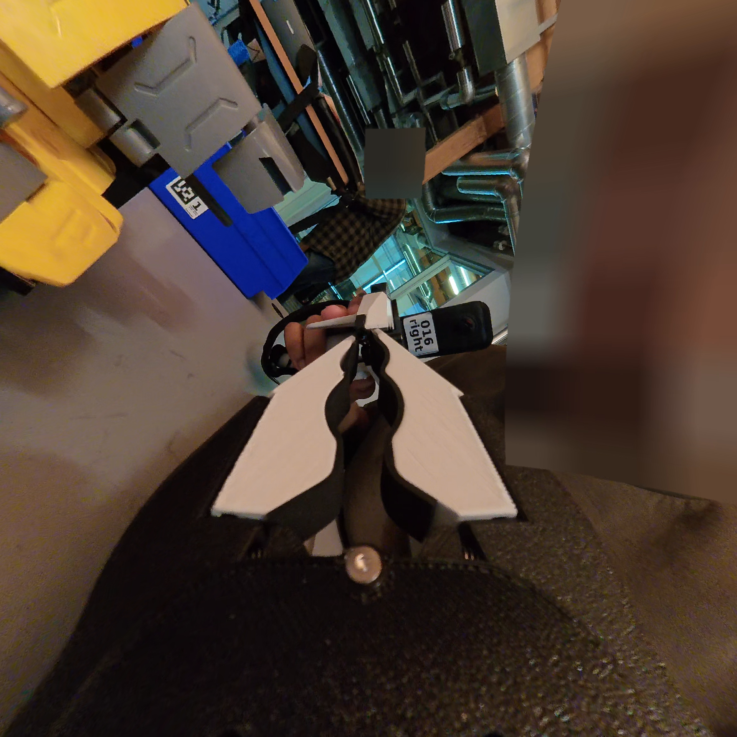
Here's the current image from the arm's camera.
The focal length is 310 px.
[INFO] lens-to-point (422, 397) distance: 3.8 inches.
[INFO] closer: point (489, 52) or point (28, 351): Point (28, 351).
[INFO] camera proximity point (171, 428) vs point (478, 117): Point (171, 428).
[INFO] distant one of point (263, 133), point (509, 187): Point (509, 187).
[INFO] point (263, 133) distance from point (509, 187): 117.7 inches.
